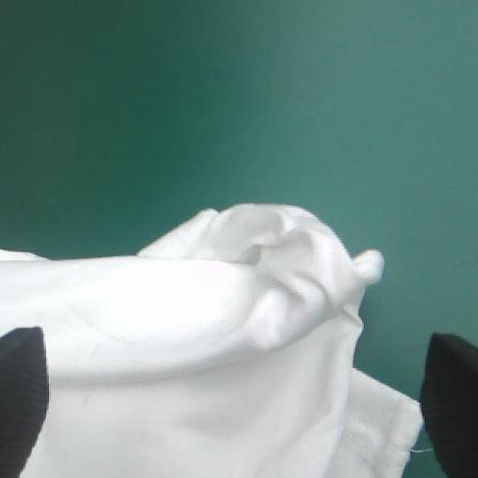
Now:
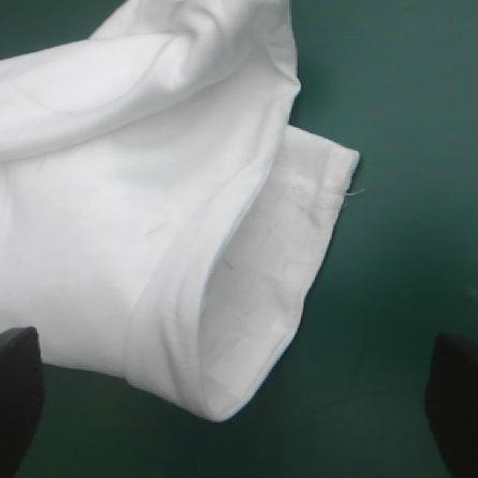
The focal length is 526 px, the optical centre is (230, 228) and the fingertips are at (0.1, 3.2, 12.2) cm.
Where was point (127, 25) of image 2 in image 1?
[190, 246]
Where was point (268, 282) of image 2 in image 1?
out of view
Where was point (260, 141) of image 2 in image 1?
[331, 389]
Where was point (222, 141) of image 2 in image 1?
[291, 385]
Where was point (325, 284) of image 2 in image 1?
out of view
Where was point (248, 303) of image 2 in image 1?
out of view
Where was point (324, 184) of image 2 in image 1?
[393, 439]
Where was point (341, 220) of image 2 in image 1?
[406, 476]
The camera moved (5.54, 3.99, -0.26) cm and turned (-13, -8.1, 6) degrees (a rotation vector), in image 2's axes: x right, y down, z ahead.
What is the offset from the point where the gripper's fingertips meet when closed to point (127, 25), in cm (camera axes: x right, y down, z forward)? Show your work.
Match in image 1: (190, 246)
Lens distortion: small
With the camera's turn undone = (190, 246) rotated by (13, 8.1, -6) degrees = (260, 126)
Disparity in x = 260 - 127 = 133 px
Pixels from centre = 260 - 230 = 30 px
Depth = (focal length × move right - pixels from centre × move ahead) / disparity = (526 × 5.54 - 30 × (-0.26)) / 133 = (2914.04 - (-7.8)) / 133 = 2921.84 / 133 = 22.0 cm
Right of the camera = (x - centre x) × depth / focal length = (127 - 230) × 22.0 / 526 = -4.3 cm
Down from the camera = (y - centre y) × depth / focal length = (25 - 228) × 22.0 / 526 = -8.5 cm
From the fingertips = (right, down, depth) - fingertips = (-4.3, -8.5, 22.0) - (0.1, 3.2, 12.2) = (-4.4, -11.7, 9.8) cm
Is that point where the fingertips would close? no
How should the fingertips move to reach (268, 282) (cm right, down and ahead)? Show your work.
Match in image 1: out of view, so can't triangulate
Estimated depth ≈ 20.0 cm
Right of the camera = (x - centre x) × depth / focal length = (268 - 230) × 20.0 / 526 = 1.4 cm
Down from the camera = (y - centre y) × depth / focal length = (282 - 228) × 20.0 / 526 = 2.1 cm
From the fingertips = (right, down, depth) - fingertips = (1.4, 2.1, 20.0) - (0.1, 3.2, 12.2) = (1.3, -1.1, 7.8) cm
Is that point where the fingertips would close? no
